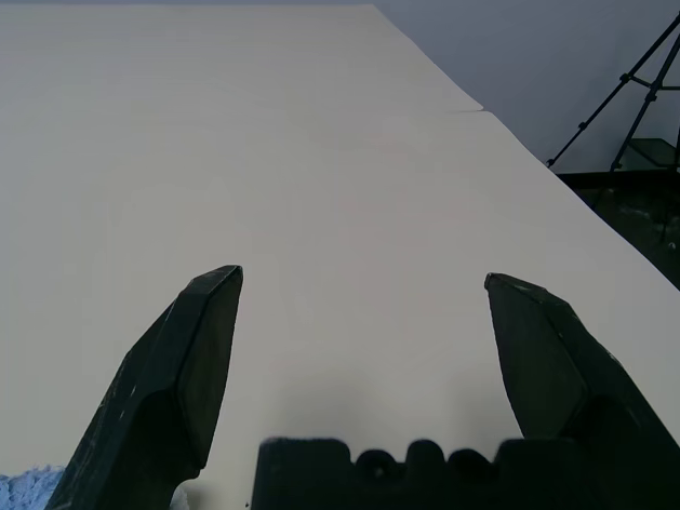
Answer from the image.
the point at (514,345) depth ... 10.5 cm
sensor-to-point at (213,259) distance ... 26.4 cm
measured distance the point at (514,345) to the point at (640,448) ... 3.9 cm
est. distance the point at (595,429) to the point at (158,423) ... 7.7 cm
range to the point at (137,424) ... 6.7 cm
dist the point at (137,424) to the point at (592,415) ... 7.9 cm
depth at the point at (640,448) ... 6.7 cm
